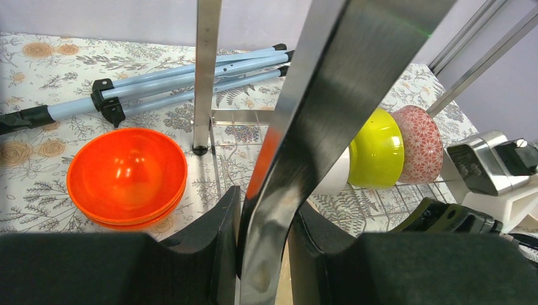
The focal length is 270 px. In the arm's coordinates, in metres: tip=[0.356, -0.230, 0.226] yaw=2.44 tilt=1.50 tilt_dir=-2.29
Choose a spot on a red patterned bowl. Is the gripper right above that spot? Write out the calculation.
Red patterned bowl: pixel (422, 144)
Spot straight below the gripper: (219, 275)
Offset right in the image ≈ 0.221 m
Offset up in the image ≈ 0.137 m
Image right, in the arm's axes = (cos(yaw), sin(yaw)) = (cos(2.44), sin(2.44)) = (-0.764, 0.645)
Image up, in the arm's axes = (-sin(yaw), cos(yaw)) = (-0.645, -0.764)
Move = offset right × image right + offset up × image up = 0.221 × (-0.764, 0.645) + 0.137 × (-0.645, -0.764) = (-0.257, 0.038) m
Goal = tip + move = (0.356, -0.230) + (-0.257, 0.038) = (0.099, -0.192) m
Length of the move = √((-0.257)² + 0.038²) = 0.260 m
Lined up (within 0.02 m)? 0.260 ≥ 0.02, so no
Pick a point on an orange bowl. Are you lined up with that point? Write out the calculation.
Orange bowl: pixel (127, 168)
Spot straight below the gripper: (219, 275)
Offset right in the image ≈ -0.119 m
Offset up in the image ≈ 0.094 m
Image right, in the arm's axes = (cos(yaw), sin(yaw)) = (cos(2.44), sin(2.44)) = (-0.764, 0.645)
Image up, in the arm's axes = (-sin(yaw), cos(yaw)) = (-0.645, -0.764)
Move = offset right × image right + offset up × image up = -0.119 × (-0.764, 0.645) + 0.094 × (-0.645, -0.764) = (0.030, -0.149) m
Goal = tip + move = (0.356, -0.230) + (0.030, -0.149) = (0.386, -0.379) m
Length of the move = √(0.030² + (-0.149)²) = 0.152 m
Lined up (within 0.02 m)? 0.152 ≥ 0.02, so no
